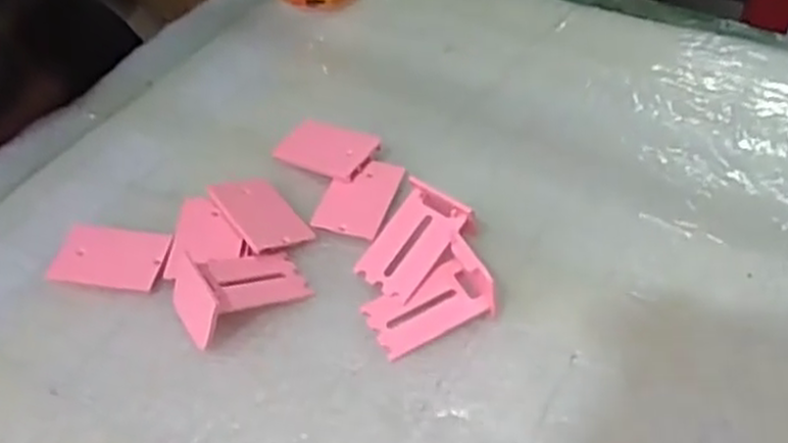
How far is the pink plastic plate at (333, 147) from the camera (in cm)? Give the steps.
Opposite edges: (273, 155), (380, 139)
Real size ≈ 6.1 cm
Apparent size = sqrt((380 - 273)^2 + (155 - 139)^2) = 108 px
Focal length ≈ 780 px
Distance from the camera = focal length * real size / apparent size = 780 * 6.1 / 108 = 44.1 cm
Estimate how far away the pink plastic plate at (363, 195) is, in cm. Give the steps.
Opposite edges: (375, 160), (340, 233)
Real size ≈ 4.4 cm
Apparent size = sqrt((375 - 340)^2 + (233 - 160)^2) = 81 px
Distance from the camera = focal length * real size / apparent size = 780 * 4.4 / 81 = 42.4 cm
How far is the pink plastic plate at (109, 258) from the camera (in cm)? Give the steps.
Opposite edges: (59, 251), (162, 264)
Real size ≈ 5.4 cm
Apparent size = sqrt((162 - 59)^2 + (264 - 251)^2) = 104 px
Distance from the camera = focal length * real size / apparent size = 780 * 5.4 / 104 = 40.5 cm
